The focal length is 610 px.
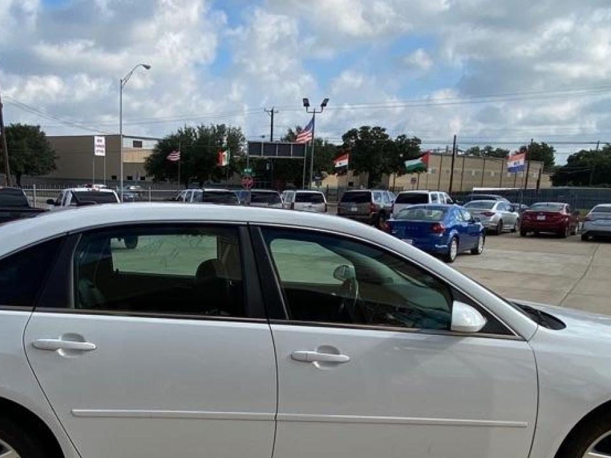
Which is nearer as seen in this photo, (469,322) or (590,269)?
(469,322)

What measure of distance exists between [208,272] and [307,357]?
60 cm

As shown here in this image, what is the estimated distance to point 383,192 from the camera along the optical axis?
31.4m

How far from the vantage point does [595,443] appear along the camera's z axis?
3.04 metres

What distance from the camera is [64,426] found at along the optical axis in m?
2.51

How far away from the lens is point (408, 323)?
9.61 ft

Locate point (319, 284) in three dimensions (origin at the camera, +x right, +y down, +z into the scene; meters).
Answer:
(0.06, 0.29, 3.21)

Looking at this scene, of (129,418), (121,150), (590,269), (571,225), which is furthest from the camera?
(121,150)

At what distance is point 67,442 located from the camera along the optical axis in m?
2.53

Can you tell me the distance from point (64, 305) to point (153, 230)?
1.76ft

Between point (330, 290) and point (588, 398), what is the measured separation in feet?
4.16

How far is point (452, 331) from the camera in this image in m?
2.85

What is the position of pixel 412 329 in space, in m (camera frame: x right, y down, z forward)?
(0.48, 0.47, 2.87)

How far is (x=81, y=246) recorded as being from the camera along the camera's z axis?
8.91 ft

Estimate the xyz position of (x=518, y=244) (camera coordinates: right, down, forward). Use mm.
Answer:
(7235, 590, 22192)

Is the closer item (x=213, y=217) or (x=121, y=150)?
(x=213, y=217)

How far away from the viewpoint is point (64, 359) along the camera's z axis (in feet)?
8.16

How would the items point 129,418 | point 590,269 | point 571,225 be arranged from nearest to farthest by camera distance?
1. point 129,418
2. point 590,269
3. point 571,225

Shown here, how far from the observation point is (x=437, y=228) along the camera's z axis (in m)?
15.6

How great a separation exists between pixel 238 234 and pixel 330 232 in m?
0.45

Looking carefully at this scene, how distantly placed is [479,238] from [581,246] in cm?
657

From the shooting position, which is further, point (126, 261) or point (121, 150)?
point (121, 150)

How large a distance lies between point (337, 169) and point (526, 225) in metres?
39.2
